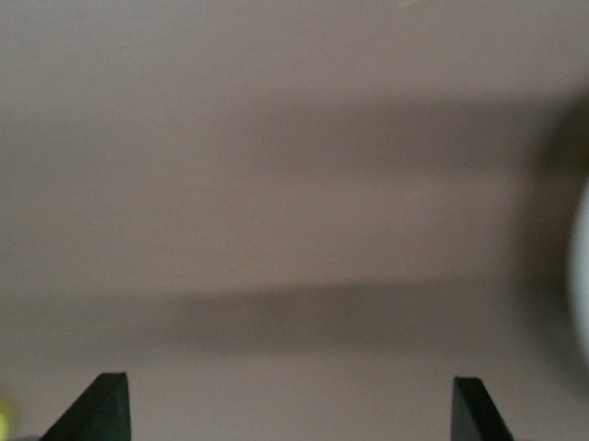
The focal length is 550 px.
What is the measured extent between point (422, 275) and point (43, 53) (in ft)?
0.577

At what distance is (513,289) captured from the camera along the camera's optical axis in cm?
23.4

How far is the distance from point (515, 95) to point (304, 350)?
0.463 ft

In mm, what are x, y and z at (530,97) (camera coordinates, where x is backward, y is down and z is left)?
(-207, -48, -93)

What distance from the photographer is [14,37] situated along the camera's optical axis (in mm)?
211

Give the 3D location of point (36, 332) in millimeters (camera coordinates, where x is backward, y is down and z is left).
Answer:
(-253, 49, 114)

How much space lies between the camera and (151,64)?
0.212 m

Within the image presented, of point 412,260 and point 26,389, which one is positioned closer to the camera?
point 412,260

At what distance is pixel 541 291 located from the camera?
0.767 ft

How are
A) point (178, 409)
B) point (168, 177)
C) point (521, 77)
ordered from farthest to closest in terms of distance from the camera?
point (178, 409) > point (168, 177) > point (521, 77)

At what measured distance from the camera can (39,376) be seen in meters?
0.260

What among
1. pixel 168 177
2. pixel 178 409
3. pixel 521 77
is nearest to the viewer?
pixel 521 77

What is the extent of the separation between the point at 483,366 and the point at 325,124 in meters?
0.132

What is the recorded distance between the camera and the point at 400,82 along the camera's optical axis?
8.22 inches

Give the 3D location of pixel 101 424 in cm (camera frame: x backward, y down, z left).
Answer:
(-13.8, 4.9, 4.6)

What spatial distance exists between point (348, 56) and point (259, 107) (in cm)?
4.0

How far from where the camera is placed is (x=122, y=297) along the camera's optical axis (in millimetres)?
245

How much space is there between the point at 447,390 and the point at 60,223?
0.185 meters

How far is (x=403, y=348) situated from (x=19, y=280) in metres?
0.170

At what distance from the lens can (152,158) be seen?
22.4 centimetres

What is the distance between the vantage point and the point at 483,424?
12.2 centimetres

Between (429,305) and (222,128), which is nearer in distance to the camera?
(222,128)

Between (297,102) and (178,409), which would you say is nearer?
(297,102)
